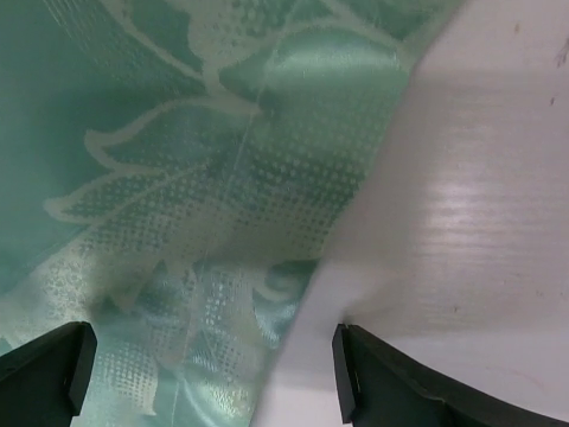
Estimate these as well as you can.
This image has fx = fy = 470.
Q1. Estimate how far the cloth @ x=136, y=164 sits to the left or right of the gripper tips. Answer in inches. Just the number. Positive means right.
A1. -0.7

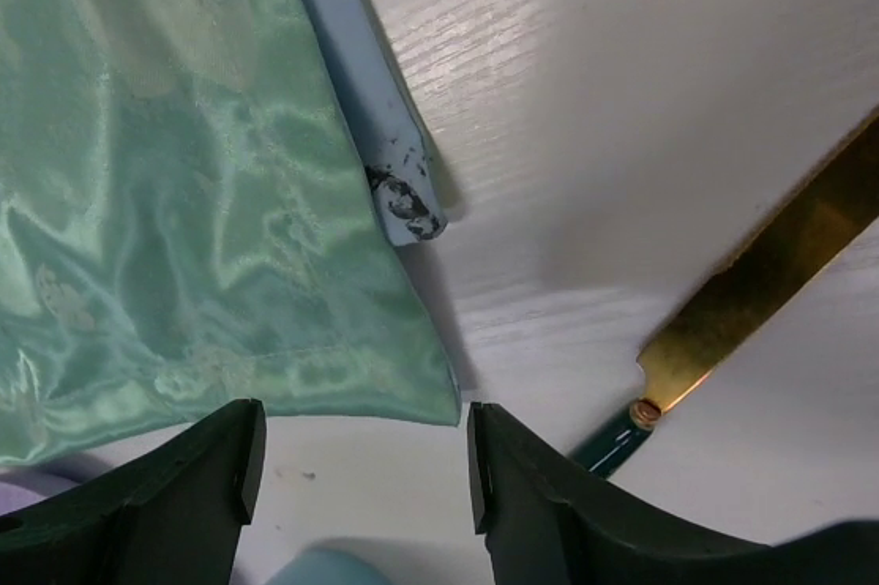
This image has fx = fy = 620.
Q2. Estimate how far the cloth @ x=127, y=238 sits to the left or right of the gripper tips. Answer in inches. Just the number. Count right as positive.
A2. -3.3

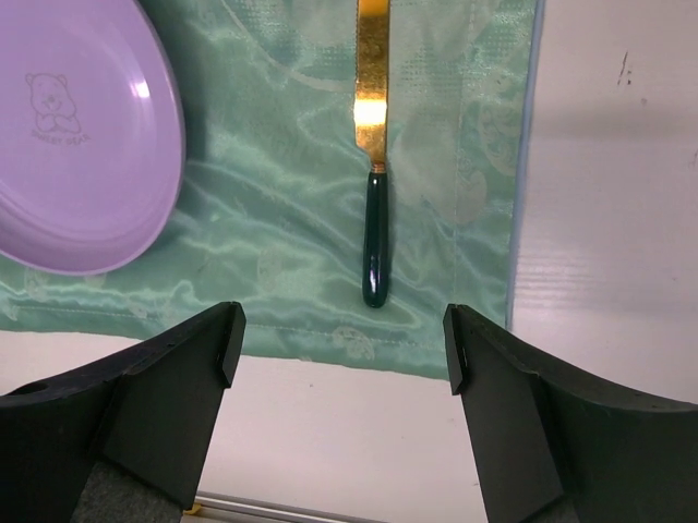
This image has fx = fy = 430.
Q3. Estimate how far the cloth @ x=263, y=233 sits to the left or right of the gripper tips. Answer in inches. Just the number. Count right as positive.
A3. -2.0

